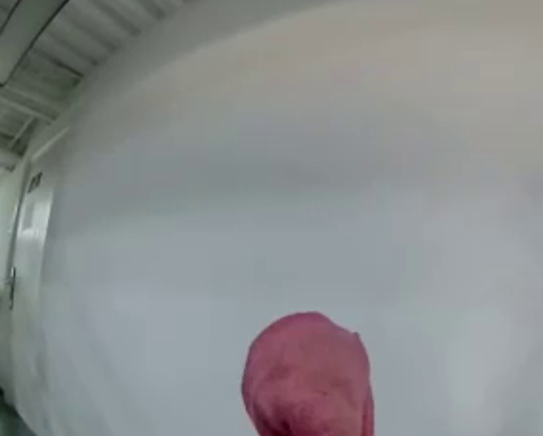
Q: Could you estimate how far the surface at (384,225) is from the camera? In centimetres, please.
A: 61.4cm
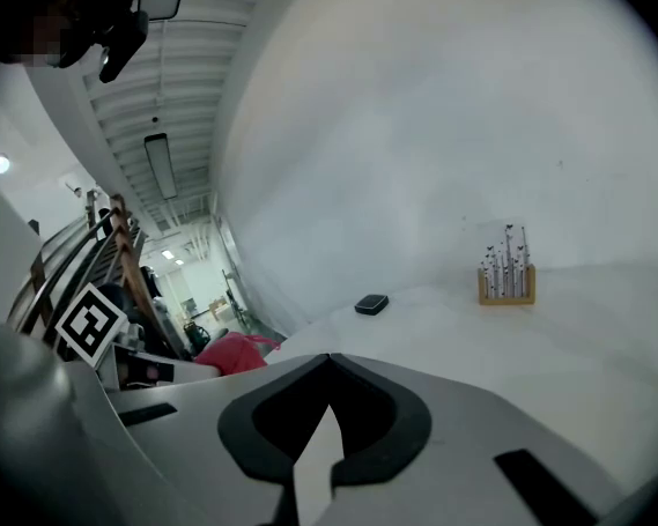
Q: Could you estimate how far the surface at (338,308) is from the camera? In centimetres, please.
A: 86.3cm
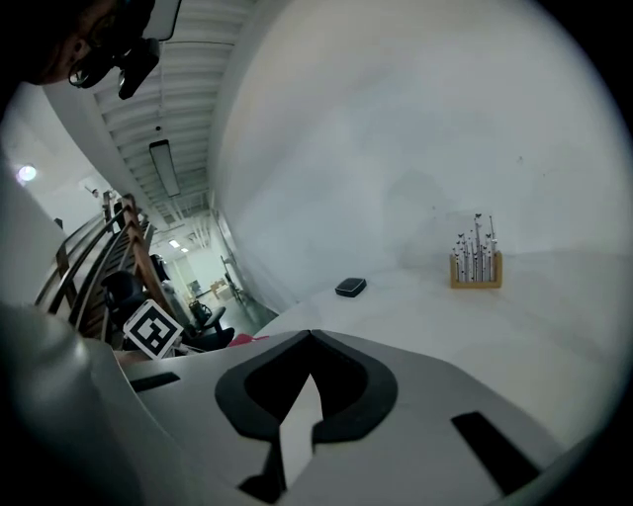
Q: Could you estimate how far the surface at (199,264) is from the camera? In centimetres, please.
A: 297.6cm
